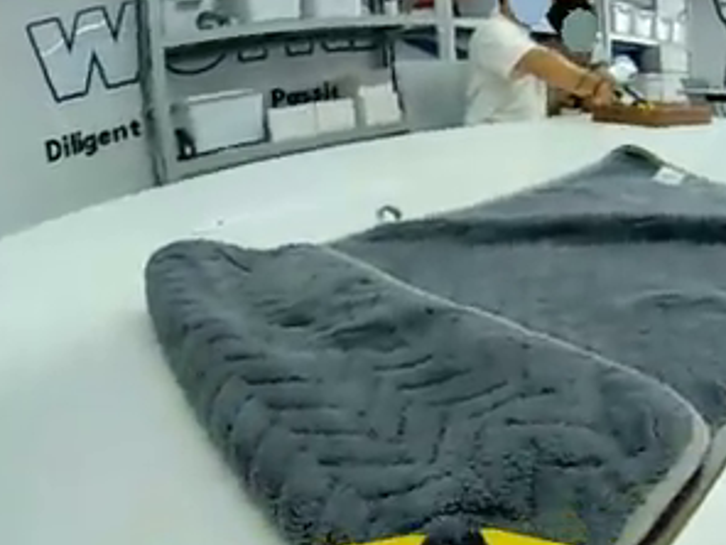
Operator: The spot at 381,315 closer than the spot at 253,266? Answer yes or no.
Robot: Yes.
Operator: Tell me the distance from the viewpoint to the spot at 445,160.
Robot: Somewhere near 80 centimetres.
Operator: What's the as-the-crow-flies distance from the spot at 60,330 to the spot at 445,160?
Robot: Approximately 62 centimetres.
